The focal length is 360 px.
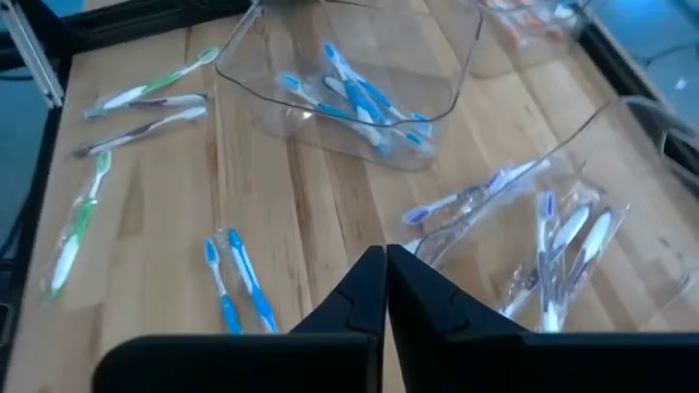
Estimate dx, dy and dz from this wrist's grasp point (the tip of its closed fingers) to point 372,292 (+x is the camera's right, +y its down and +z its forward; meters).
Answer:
(-0.007, 0.001, -0.037)

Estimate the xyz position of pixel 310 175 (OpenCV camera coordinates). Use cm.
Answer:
(-5.4, -2.5, 41.5)

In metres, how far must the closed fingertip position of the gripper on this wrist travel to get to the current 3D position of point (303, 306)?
0.264

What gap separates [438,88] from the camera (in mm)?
453

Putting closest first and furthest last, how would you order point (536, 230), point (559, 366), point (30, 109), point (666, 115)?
point (559, 366) → point (536, 230) → point (666, 115) → point (30, 109)

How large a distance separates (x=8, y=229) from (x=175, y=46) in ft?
1.074

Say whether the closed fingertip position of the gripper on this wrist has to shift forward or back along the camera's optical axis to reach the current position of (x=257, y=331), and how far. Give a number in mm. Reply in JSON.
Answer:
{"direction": "forward", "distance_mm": 234}

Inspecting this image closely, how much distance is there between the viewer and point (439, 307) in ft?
0.215

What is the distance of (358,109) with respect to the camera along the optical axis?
1.387 feet

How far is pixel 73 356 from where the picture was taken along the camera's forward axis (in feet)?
1.148

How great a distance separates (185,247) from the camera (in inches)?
15.38

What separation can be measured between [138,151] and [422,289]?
1.614ft

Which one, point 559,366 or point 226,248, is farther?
point 226,248

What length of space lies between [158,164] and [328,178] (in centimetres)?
22.0

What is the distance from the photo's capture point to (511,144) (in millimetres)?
407

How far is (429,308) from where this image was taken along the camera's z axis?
0.214 feet

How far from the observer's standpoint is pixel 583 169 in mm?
382

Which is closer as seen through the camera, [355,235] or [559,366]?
[559,366]

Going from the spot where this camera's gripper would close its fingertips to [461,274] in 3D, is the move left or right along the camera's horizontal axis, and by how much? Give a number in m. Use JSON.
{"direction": "right", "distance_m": 0.092}

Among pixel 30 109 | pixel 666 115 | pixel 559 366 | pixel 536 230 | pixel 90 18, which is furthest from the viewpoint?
pixel 90 18

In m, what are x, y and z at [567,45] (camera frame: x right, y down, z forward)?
(0.278, -0.199, 0.463)

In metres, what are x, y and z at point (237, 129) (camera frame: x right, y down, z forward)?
(-0.154, -0.087, 0.457)

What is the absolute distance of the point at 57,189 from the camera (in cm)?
44.2

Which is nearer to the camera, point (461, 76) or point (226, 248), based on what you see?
point (226, 248)

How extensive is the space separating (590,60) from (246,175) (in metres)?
0.457

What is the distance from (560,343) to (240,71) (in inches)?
21.20

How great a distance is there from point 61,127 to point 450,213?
53.7cm
